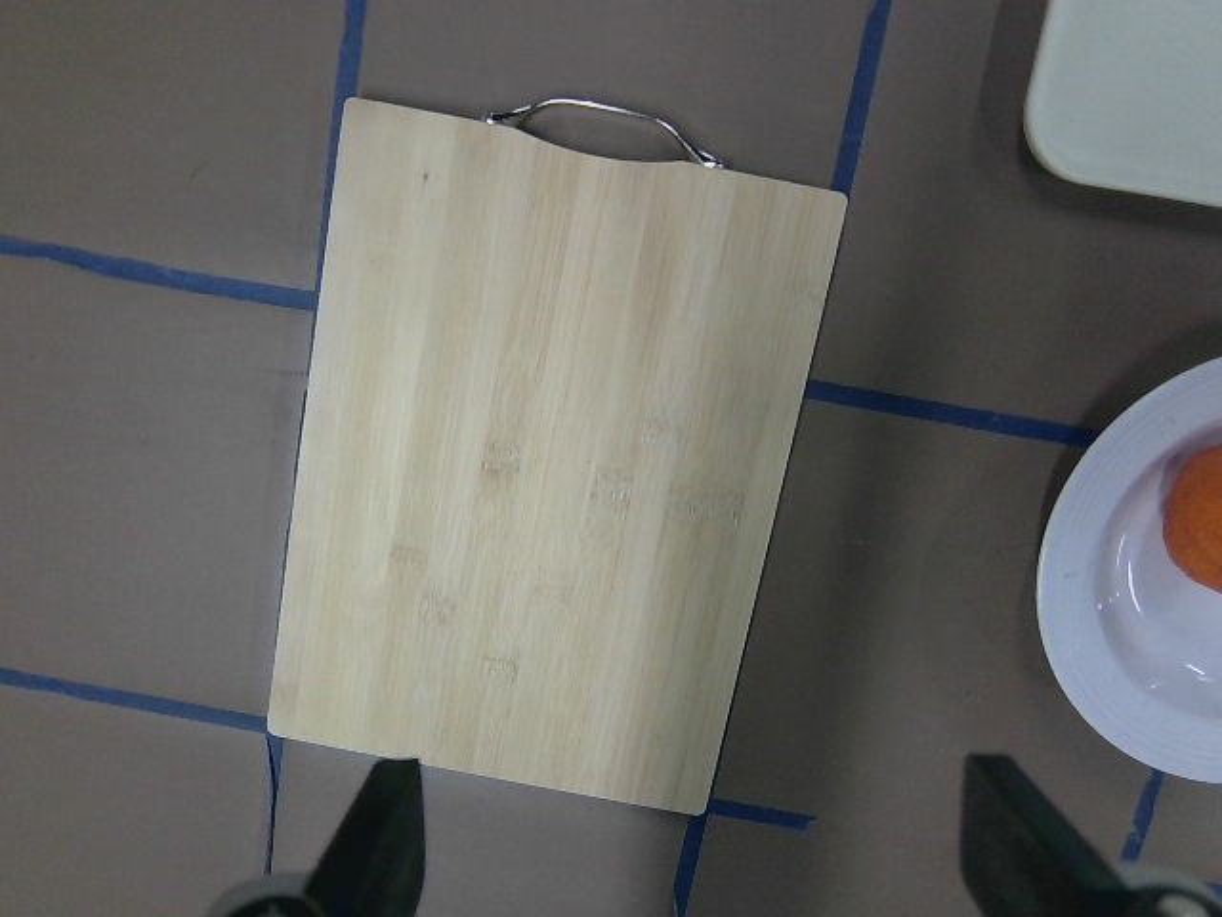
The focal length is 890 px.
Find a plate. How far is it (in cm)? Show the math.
Location: (1131, 631)
Edges: (1129, 409), (1129, 753)
Size in the image = 753 − 409 = 344 px
Actual size ≈ 17.7 cm
Distance = focal length × actual size / size in the image = 890 × 17.7 / 344 = 45.8 cm
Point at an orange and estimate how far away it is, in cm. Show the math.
Location: (1194, 505)
Edges: (1192, 457), (1192, 577)
Size in the image = 577 − 457 = 120 px
Actual size ≈ 5.7 cm
Distance = focal length × actual size / size in the image = 890 × 5.7 / 120 = 42.3 cm
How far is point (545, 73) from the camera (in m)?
0.419
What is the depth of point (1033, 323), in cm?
43.6
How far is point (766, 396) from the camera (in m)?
0.438
